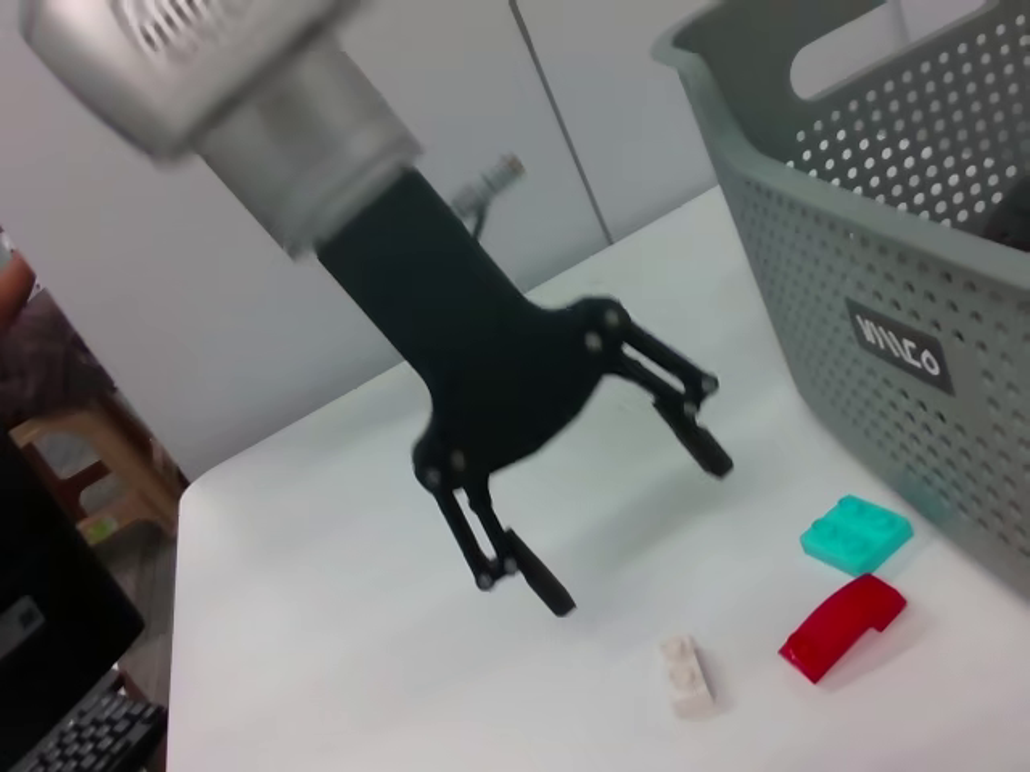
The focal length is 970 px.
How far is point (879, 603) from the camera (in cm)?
36.1
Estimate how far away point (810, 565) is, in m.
0.40
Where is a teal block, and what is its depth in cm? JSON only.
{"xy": [860, 534], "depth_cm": 39.2}
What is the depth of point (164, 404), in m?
0.74
